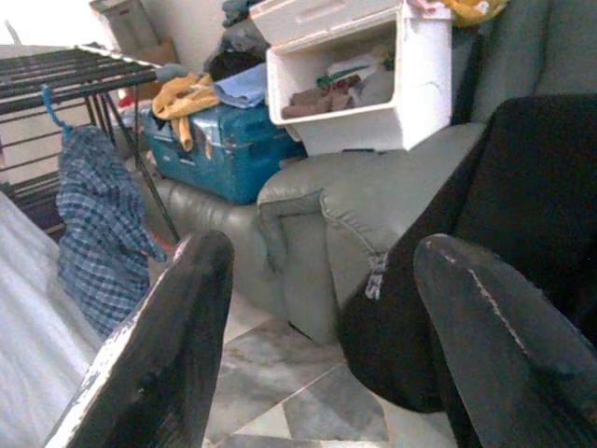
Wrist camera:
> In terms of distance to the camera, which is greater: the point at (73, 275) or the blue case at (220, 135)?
the blue case at (220, 135)
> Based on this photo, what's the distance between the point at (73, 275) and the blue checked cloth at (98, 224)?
0.088 meters
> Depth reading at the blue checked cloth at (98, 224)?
0.616 meters
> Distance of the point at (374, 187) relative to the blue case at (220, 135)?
0.430 meters
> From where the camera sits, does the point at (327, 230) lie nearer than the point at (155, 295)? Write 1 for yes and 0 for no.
0
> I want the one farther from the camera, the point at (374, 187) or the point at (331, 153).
the point at (331, 153)
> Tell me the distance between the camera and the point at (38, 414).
0.632 meters
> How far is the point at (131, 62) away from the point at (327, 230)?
0.598 meters
